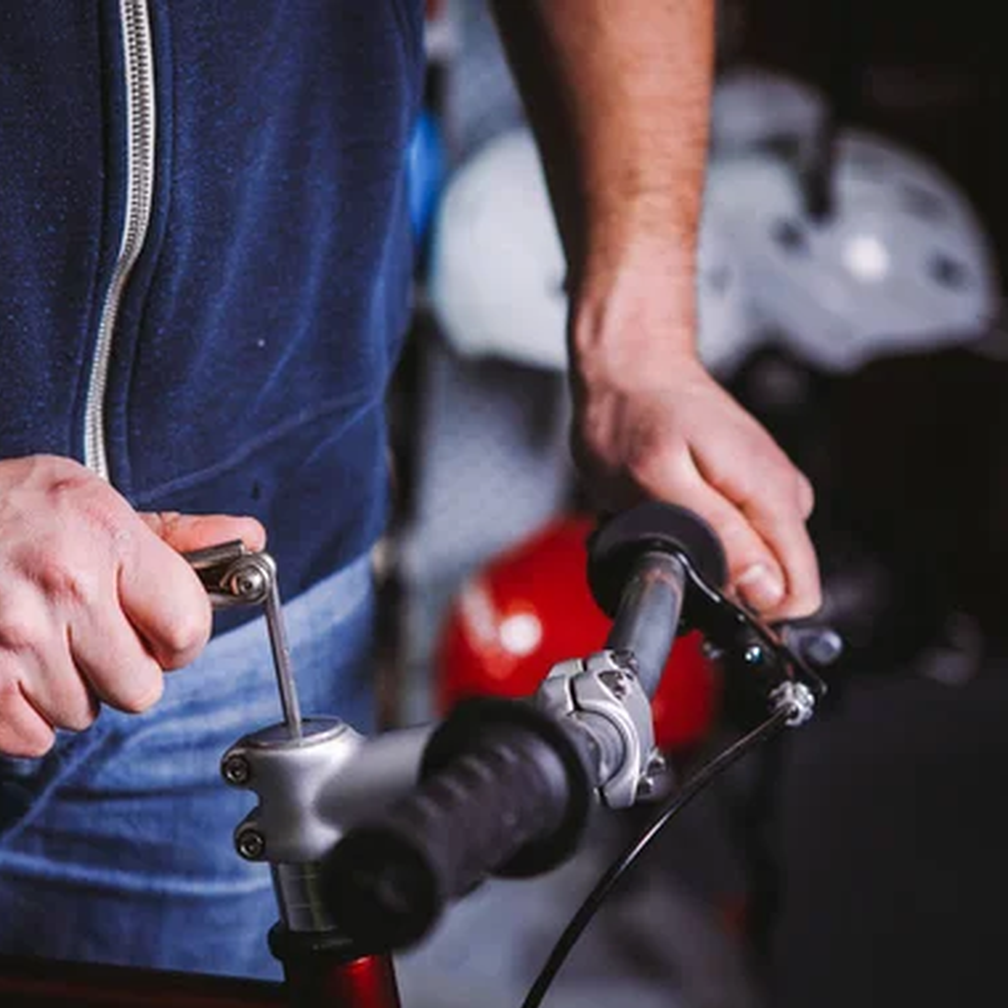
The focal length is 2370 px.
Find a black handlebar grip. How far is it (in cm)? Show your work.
Location: (460, 823)
Edges: (338, 924), (568, 738)
Size in pixels = √((568 − 338)² + (924 − 738)²) = 296 px
Actual size ≈ 8.5 cm
Distance from the camera = focal length × actual size / size in pixels = 2370 × 8.5 / 296 = 68.1 cm
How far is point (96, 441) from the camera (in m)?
0.968
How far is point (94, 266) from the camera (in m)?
0.933
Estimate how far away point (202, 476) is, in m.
0.999
